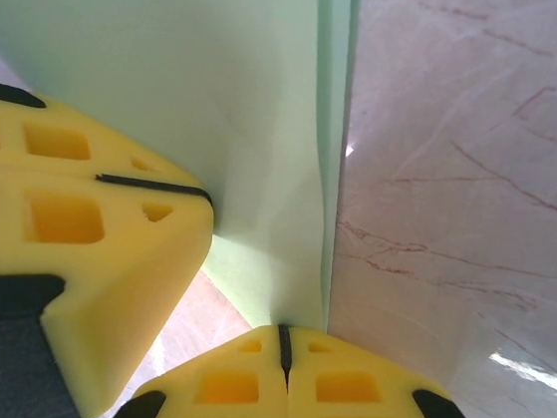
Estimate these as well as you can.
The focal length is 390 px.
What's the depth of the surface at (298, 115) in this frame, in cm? 6.1
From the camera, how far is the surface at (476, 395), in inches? 2.9
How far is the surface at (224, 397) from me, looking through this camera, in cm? 7.3
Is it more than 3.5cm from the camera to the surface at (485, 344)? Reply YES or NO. YES
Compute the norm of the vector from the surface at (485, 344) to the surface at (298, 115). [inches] 2.0
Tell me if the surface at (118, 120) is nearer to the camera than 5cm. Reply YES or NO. NO
